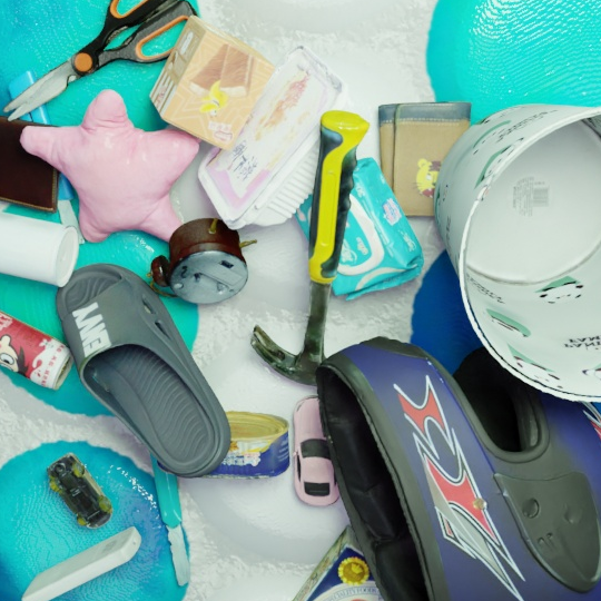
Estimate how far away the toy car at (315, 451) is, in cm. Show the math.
Edges: (301, 400), (322, 507)
Actual size ≈ 11.7 cm
Apparent size = √((322 − 301)² + (507 − 400)²) = 109 px
Focal length ≈ 1020 px
Depth = focal length × actual size / apparent size = 1020 × 11.7 / 109 = 109.5 cm
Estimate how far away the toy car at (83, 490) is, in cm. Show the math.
Edges: (55, 460), (104, 524)
Actual size ≈ 9.1 cm
Apparent size = √((104 − 55)² + (524 − 460)²) = 81 px
Depth = focal length × actual size / apparent size = 1020 × 9.1 / 81 = 114.6 cm
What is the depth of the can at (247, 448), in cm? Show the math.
Edges: (213, 469), (287, 469)
Actual size ≈ 8.0 cm
Apparent size = 287 − 213 = 74 px
Depth = focal length × actual size / apparent size = 1020 × 8.0 / 74 = 110.3 cm
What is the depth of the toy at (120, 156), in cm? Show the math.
Edges: (20, 143), (200, 143)
Actual size ≈ 18.4 cm
Apparent size = 200 − 20 = 180 px
Depth = focal length × actual size / apparent size = 1020 × 18.4 / 180 = 104.3 cm
